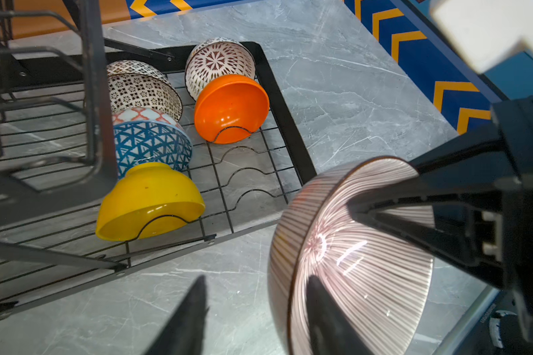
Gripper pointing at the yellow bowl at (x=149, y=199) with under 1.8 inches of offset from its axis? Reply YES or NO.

NO

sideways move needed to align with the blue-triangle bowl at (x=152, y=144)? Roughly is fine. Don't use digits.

five inches to the left

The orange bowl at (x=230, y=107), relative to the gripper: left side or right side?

left

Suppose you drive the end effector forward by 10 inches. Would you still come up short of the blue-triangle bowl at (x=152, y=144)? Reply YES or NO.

NO

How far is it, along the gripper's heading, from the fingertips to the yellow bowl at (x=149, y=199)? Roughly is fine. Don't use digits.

four inches

